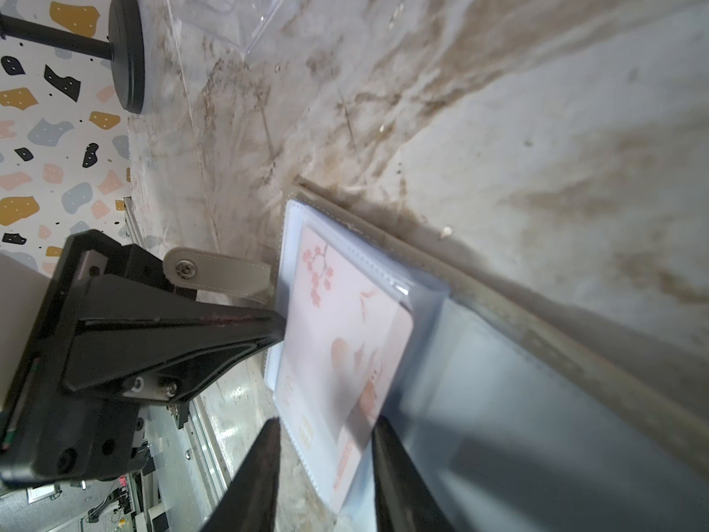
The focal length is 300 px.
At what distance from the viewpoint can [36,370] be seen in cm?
10.4

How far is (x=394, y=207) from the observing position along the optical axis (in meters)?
0.092

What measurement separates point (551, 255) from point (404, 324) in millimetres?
34

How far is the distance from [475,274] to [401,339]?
0.024 m

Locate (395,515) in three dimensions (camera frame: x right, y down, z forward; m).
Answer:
(0.009, 0.052, 0.067)

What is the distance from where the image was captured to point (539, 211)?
0.218 ft

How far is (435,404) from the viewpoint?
8.9cm

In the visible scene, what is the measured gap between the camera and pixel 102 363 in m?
0.105

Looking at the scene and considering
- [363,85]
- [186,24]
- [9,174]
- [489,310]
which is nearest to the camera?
[489,310]

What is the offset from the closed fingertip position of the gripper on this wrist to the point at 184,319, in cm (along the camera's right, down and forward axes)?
(-6.1, -2.9, 2.2)

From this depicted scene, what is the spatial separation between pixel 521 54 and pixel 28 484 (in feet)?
0.616

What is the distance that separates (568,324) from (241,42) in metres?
0.172

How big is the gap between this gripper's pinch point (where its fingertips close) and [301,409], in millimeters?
28

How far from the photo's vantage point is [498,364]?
74 mm

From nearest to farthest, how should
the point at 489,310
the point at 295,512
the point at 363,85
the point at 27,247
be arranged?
the point at 489,310, the point at 363,85, the point at 295,512, the point at 27,247

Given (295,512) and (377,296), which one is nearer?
(377,296)

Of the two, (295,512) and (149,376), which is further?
(295,512)

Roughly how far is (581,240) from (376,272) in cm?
4.4

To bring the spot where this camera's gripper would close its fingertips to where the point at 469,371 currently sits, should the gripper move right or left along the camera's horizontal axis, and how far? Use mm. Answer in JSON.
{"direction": "right", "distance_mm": 38}

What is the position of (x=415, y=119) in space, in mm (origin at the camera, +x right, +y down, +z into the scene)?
(16, -38, 84)

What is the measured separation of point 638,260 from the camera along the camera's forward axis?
0.188 feet

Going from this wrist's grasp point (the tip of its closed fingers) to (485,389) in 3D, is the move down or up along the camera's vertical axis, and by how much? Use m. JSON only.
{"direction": "up", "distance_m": 0.022}

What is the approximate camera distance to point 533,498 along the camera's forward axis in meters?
0.073

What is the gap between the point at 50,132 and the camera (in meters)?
0.410

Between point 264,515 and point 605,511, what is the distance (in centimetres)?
7.3

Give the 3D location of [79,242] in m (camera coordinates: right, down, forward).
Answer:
(-0.132, -0.010, 0.130)

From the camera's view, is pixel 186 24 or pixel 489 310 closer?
pixel 489 310
